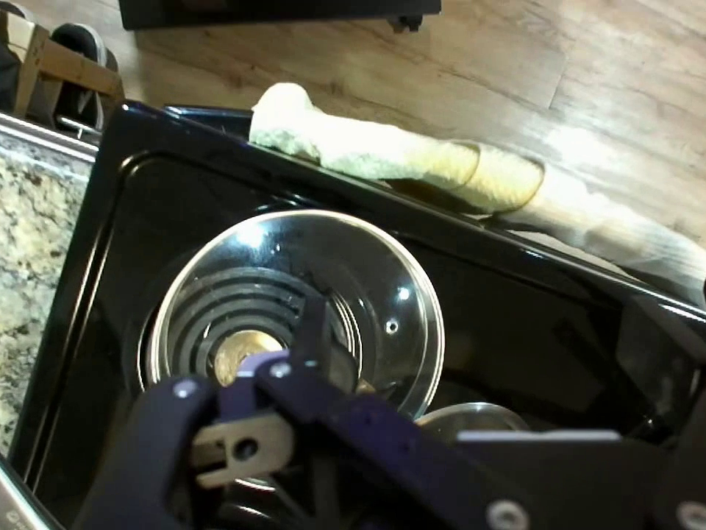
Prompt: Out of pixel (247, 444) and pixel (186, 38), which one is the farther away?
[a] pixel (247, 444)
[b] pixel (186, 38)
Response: [b]

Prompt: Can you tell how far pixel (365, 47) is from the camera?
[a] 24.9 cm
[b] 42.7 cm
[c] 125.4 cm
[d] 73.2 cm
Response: [c]

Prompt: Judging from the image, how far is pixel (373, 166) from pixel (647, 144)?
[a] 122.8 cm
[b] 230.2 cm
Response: [a]

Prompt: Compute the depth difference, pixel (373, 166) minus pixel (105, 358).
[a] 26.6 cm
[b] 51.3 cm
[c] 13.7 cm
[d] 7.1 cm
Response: [d]

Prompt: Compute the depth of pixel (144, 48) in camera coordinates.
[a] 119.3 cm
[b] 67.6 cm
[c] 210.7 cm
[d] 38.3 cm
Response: [a]

